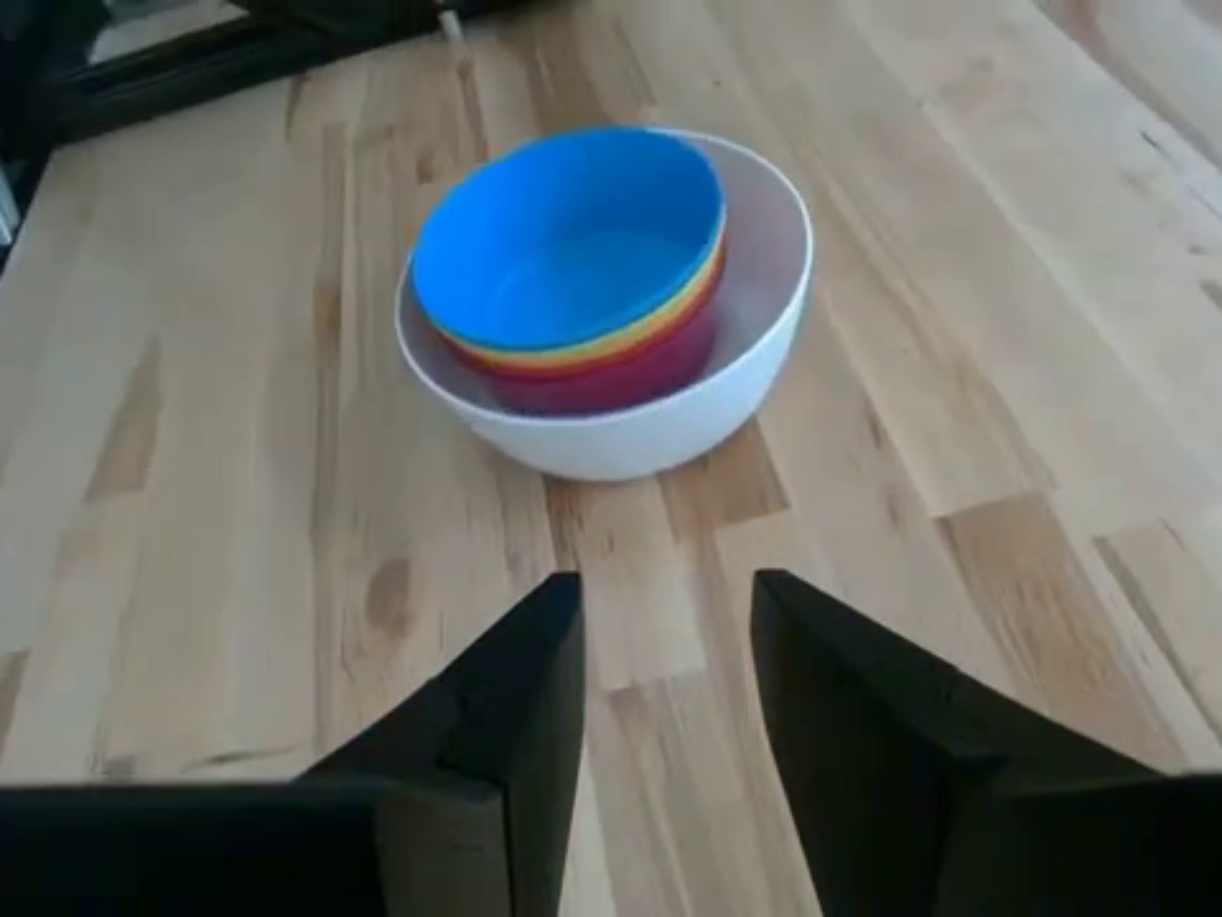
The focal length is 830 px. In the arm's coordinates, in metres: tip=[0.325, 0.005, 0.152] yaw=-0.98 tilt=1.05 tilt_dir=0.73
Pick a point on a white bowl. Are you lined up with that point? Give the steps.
White bowl: at (637, 419)
Where the gripper would land if lowered straight down: (779, 881)
Error right in the picture ≈ -0.025 m
Error up in the picture ≈ 0.125 m
Picture right, in the arm's axes = (cos(yaw), sin(yaw)) = (cos(-0.98), sin(-0.98)) = (0.557, -0.830)
Picture up, in the arm's axes = (-sin(yaw), cos(yaw)) = (0.830, 0.557)
Move = error right * picture right + error up * picture up = -0.025 * (0.557, -0.830) + 0.125 * (0.830, 0.557) = (0.090, 0.090) m
Target = tip + move = (0.325, 0.005) + (0.090, 0.090) = (0.415, 0.095) m
Length of the move = sqrt(0.090^2 + 0.090^2) = 0.127 m
Lined up (within 0.02 m)? 0.127 >= 0.02, so no
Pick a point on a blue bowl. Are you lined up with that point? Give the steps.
Blue bowl: at (566, 235)
Where the gripper would land if lowered straight down: (779, 881)
Error right in the picture ≈ -0.057 m
Error up in the picture ≈ 0.251 m
Picture right, in the arm's axes = (cos(yaw), sin(yaw)) = (cos(-0.98), sin(-0.98)) = (0.557, -0.830)
Picture up, in the arm's axes = (-sin(yaw), cos(yaw)) = (0.830, 0.557)
Move = error right * picture right + error up * picture up = -0.057 * (0.557, -0.830) + 0.251 * (0.830, 0.557) = (0.177, 0.187) m
Target = tip + move = (0.325, 0.005) + (0.177, 0.187) = (0.502, 0.192) m
Length of the move = sqrt(0.177^2 + 0.187^2) = 0.257 m
Lined up (within 0.02 m)? 0.257 >= 0.02, so no
